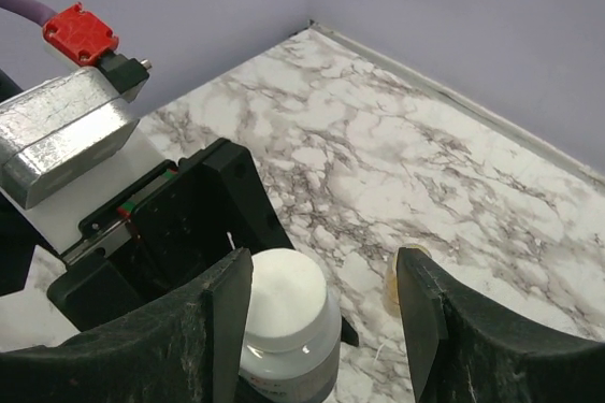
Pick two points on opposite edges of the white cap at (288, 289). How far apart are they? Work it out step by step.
True span ≈ 4.0 cm
Endpoints: (282, 351), (293, 250)
Apparent span = sqrt((293 - 282)^2 + (351 - 250)^2) = 102 px
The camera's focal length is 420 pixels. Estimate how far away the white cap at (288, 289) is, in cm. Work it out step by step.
Depth = focal length * true span / apparent span = 420 * 4.0 / 102 = 16.5 cm
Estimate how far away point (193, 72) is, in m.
0.767
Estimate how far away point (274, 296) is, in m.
0.162
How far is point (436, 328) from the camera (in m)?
0.092
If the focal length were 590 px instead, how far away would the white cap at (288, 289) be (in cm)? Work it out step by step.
Depth = focal length * true span / apparent span = 590 * 4.0 / 102 = 23.1 cm
